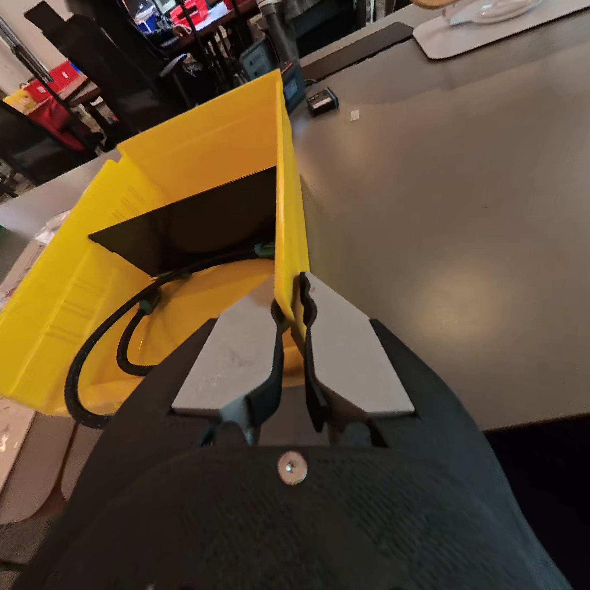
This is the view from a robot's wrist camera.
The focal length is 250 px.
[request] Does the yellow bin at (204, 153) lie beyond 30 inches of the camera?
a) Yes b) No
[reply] b) No
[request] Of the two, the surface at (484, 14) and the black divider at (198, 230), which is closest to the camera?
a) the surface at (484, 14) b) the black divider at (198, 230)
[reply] b) the black divider at (198, 230)
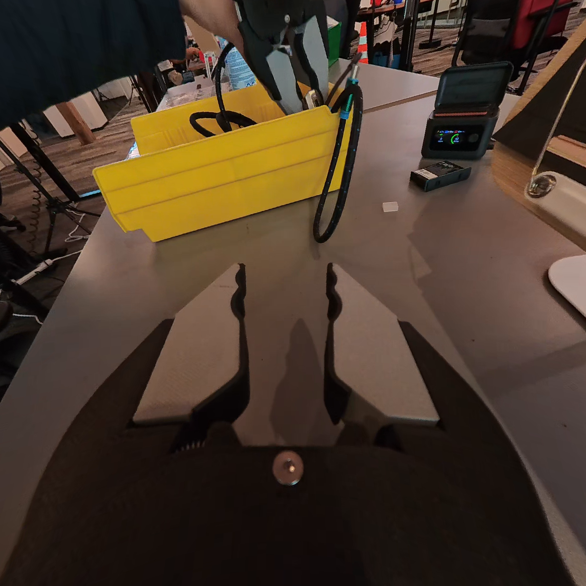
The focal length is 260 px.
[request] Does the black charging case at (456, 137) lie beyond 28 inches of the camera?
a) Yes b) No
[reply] b) No
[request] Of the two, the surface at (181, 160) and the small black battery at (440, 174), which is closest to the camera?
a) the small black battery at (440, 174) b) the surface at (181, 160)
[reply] b) the surface at (181, 160)
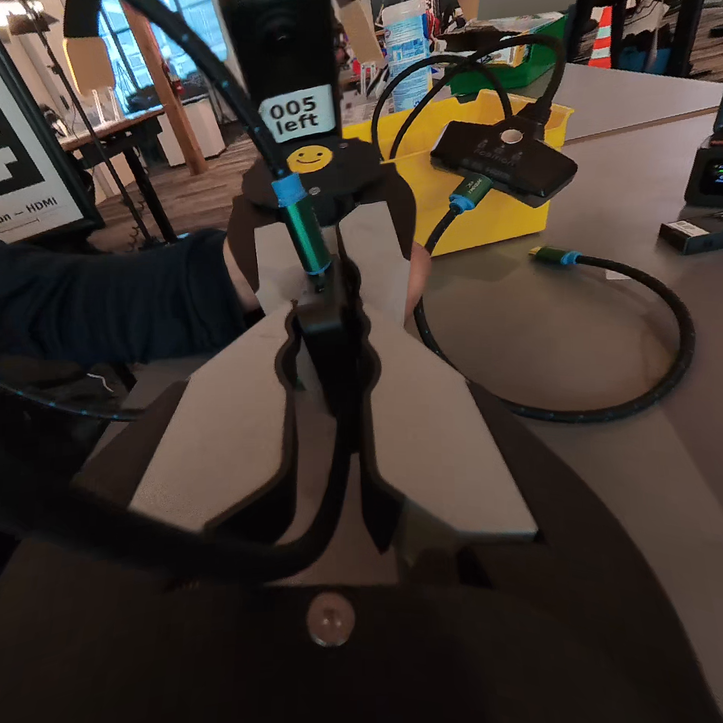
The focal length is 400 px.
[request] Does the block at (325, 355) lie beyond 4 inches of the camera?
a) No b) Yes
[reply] b) Yes
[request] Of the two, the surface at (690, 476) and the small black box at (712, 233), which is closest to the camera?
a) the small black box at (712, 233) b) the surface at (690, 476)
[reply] b) the surface at (690, 476)
